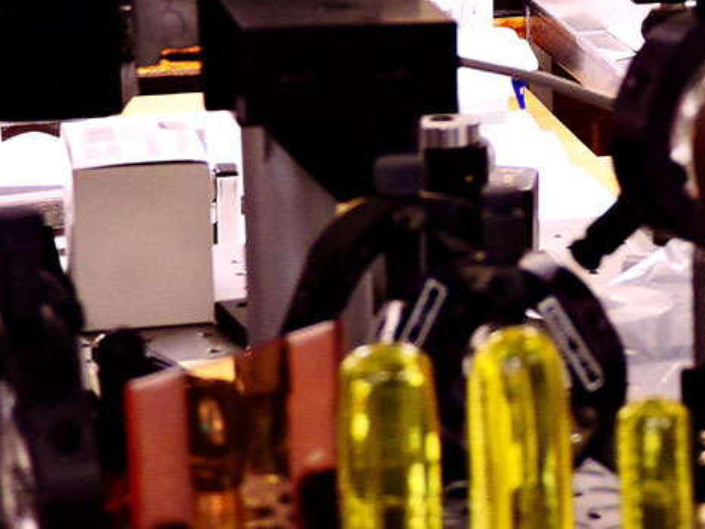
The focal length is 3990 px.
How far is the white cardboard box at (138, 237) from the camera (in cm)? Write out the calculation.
Edges: (137, 116), (135, 328)
Actual size: about 13.1 cm
Size in pixels = sqrt((137 - 135)^2 + (328 - 116)^2) = 212 px
Depth = focal length * actual size / size in pixels = 3990 * 13.1 / 212 = 246.6 cm
